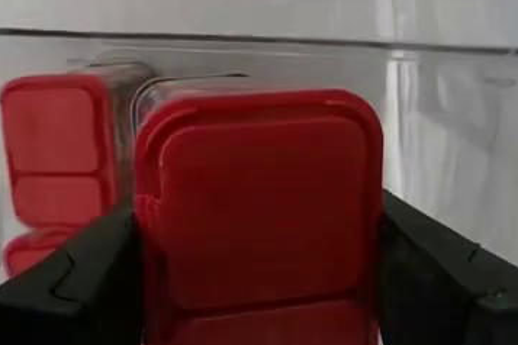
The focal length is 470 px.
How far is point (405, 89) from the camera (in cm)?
24.6
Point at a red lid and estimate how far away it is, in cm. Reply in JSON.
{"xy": [259, 163], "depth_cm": 8.5}
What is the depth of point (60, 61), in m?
0.274
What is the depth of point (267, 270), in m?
0.088
